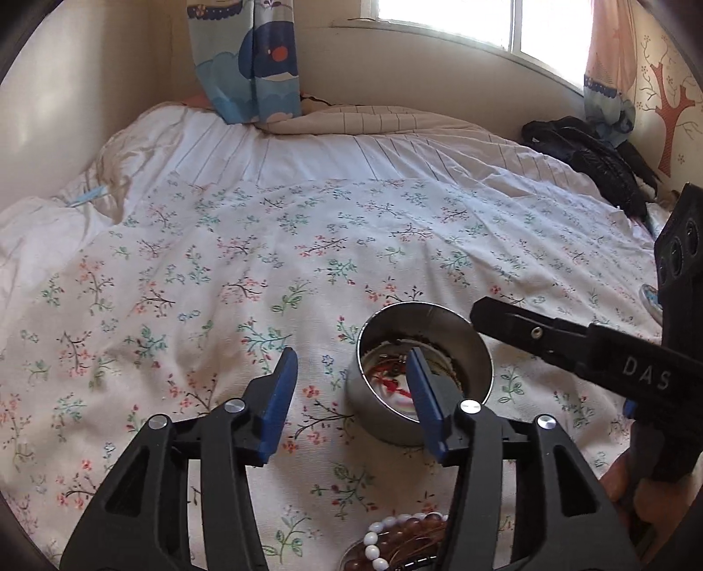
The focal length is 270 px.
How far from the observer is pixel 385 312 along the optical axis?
0.640 feet

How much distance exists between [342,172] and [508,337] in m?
0.491

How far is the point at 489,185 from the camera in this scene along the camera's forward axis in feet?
1.761

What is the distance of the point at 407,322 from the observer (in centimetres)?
21.8

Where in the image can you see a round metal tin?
[375,419]

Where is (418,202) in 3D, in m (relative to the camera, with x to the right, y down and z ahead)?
(0.118, -0.142, 0.433)

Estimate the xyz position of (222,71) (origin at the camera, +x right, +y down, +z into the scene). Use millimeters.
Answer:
(-372, -630, 542)

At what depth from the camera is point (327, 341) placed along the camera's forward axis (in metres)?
0.216

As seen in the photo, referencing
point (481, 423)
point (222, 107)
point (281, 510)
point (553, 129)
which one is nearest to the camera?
point (481, 423)

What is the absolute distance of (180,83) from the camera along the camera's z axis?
26.78 inches

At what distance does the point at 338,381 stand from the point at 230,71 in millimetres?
858

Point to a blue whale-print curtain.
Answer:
(246, 57)

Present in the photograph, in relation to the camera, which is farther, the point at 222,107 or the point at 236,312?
the point at 222,107

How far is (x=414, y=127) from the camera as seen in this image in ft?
2.329

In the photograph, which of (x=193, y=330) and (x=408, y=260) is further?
(x=408, y=260)

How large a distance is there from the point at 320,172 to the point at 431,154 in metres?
0.295

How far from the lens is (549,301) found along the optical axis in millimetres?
244

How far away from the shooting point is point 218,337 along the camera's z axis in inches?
8.19

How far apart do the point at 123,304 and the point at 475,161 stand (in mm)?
751

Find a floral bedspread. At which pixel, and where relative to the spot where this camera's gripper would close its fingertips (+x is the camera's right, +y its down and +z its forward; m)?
(264, 272), offset (-0.089, -0.049, 0.143)
